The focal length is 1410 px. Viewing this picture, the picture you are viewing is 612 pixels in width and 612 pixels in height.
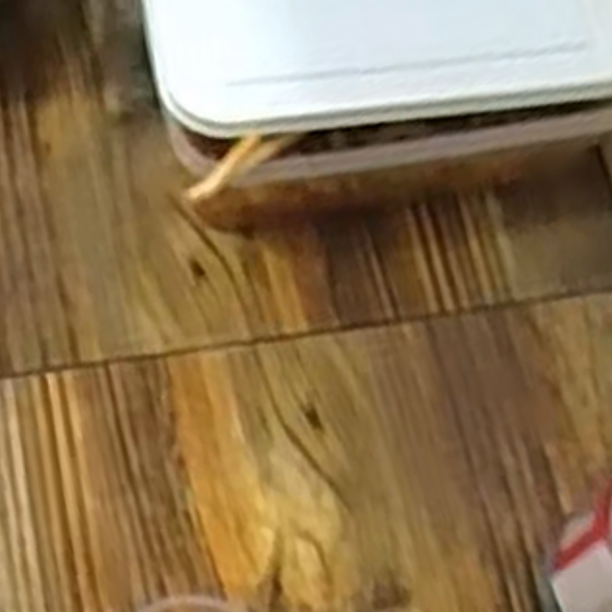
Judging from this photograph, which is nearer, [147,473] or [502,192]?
[147,473]

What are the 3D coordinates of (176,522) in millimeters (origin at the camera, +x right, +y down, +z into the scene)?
(-58, 98, 633)

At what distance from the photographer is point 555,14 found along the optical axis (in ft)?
2.154

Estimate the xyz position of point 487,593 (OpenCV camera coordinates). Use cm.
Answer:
(8.1, 12.8, 63.3)

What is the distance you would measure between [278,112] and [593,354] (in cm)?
19.1

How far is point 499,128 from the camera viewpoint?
0.644m

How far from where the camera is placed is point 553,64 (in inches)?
25.57

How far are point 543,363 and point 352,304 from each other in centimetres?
9.4

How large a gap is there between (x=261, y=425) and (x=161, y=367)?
0.055 metres

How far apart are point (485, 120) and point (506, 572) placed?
0.203 metres

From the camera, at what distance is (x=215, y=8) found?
0.643 metres

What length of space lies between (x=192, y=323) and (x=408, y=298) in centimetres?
10.5

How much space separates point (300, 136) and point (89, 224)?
124mm

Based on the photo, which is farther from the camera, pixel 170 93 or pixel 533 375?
pixel 533 375

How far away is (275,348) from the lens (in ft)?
2.206

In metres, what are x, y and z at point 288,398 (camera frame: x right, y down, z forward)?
(-0.008, 0.044, 0.662)

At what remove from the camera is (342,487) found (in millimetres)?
647

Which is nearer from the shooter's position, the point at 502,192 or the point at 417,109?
the point at 417,109

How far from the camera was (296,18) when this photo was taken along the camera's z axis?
2.142 feet

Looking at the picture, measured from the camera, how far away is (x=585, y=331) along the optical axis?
68.6 cm

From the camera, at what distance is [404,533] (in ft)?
2.101
